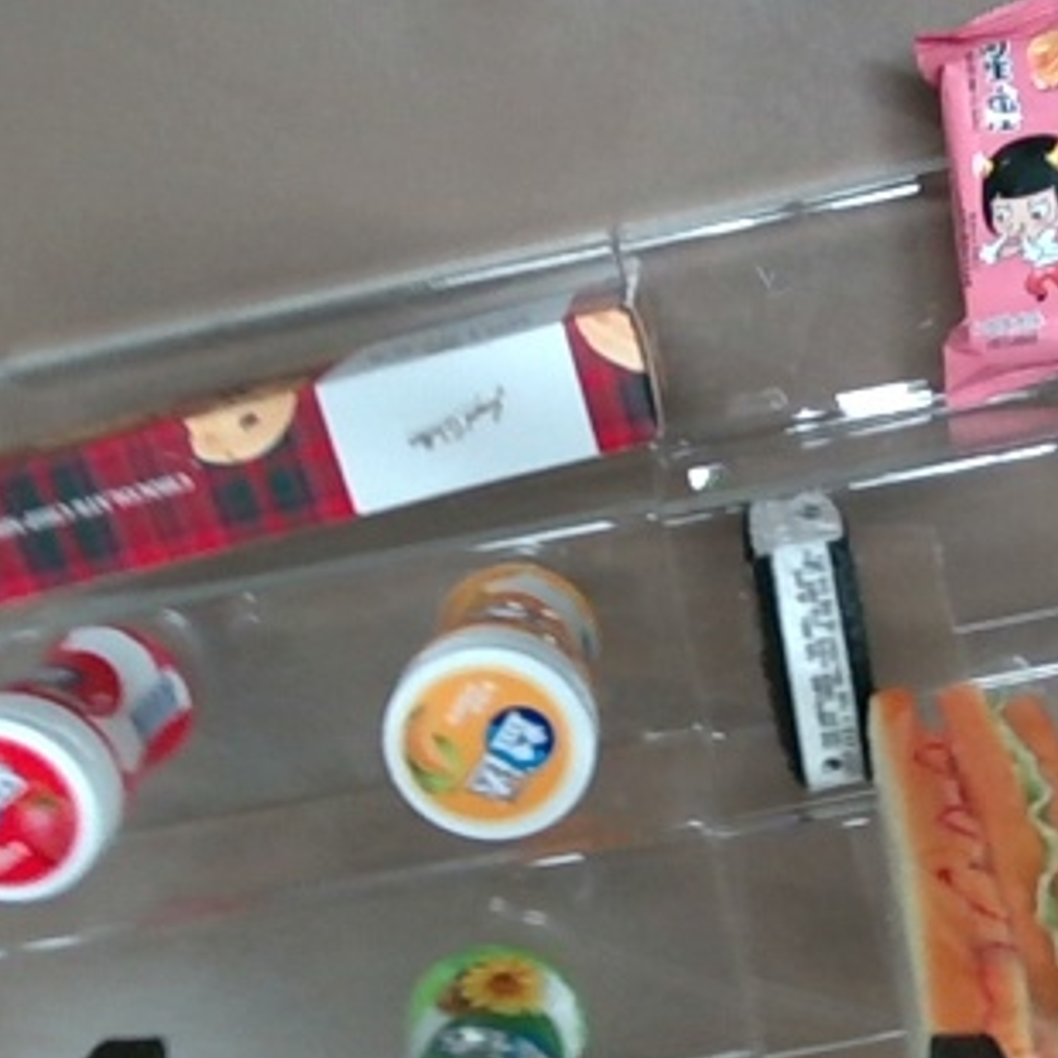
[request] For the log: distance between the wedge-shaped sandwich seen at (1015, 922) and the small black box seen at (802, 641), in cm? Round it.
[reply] Approximately 10 centimetres
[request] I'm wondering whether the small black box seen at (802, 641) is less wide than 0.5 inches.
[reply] No
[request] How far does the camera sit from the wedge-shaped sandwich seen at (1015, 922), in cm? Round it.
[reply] Approximately 30 centimetres
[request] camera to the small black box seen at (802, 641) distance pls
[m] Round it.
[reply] Approximately 0.36 metres
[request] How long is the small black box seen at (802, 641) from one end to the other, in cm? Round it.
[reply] Approximately 8 centimetres
